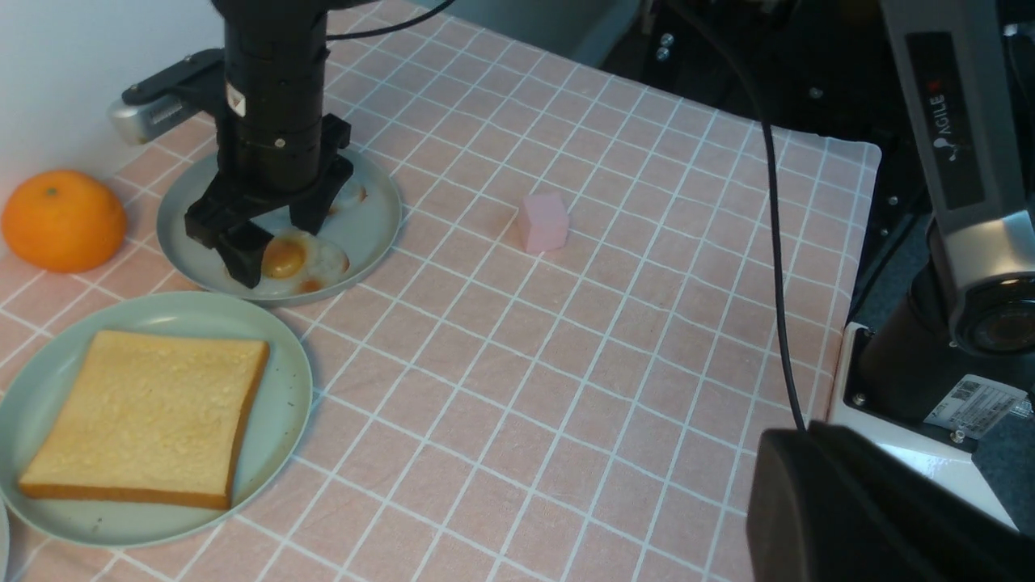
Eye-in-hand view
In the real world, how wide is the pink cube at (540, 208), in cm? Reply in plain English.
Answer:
The physical width of the pink cube at (540, 208) comes out to 4.4 cm.
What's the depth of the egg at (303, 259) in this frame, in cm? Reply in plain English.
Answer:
From the viewpoint of this photo, the egg at (303, 259) is 59.4 cm away.
